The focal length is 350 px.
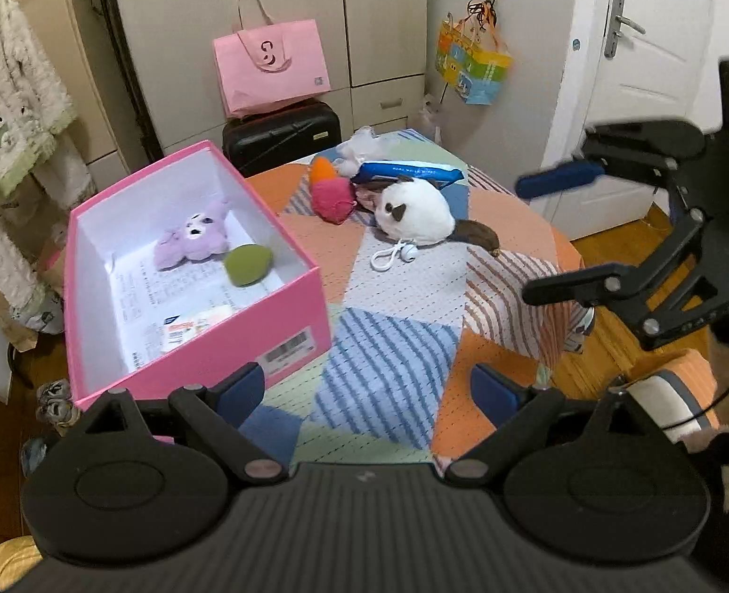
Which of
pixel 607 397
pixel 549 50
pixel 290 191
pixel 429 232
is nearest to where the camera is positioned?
pixel 607 397

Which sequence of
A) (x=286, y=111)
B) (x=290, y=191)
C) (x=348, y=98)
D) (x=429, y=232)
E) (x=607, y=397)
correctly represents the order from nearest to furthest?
(x=607, y=397)
(x=429, y=232)
(x=290, y=191)
(x=286, y=111)
(x=348, y=98)

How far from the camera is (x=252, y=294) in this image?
0.359 meters

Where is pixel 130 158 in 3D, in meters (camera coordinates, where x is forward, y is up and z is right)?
(1.012, 0.500, -0.863)

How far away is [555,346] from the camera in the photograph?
1.082 feet

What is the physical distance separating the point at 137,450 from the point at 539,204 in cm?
122.3

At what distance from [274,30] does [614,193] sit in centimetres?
138.7

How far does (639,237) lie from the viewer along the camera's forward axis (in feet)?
4.279

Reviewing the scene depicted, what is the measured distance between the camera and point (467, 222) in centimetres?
38.5

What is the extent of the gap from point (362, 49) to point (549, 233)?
1.029 metres

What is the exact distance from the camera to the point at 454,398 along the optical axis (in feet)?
0.957

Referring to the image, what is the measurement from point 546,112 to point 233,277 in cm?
93.4

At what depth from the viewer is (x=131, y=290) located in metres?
0.369

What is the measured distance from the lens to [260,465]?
64mm

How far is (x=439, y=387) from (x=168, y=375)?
0.218 metres

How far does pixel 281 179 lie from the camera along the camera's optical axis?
49.8 centimetres

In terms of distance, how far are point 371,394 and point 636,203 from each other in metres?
1.682

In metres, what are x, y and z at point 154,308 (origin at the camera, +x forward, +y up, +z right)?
(0.353, -0.015, -0.241)

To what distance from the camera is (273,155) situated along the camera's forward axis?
946 millimetres

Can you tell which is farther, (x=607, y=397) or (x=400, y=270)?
(x=400, y=270)

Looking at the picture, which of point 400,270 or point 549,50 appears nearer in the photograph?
point 400,270

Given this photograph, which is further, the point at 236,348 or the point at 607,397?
the point at 236,348

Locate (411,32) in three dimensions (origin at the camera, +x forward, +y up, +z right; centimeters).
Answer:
(104.3, 99.1, 18.1)
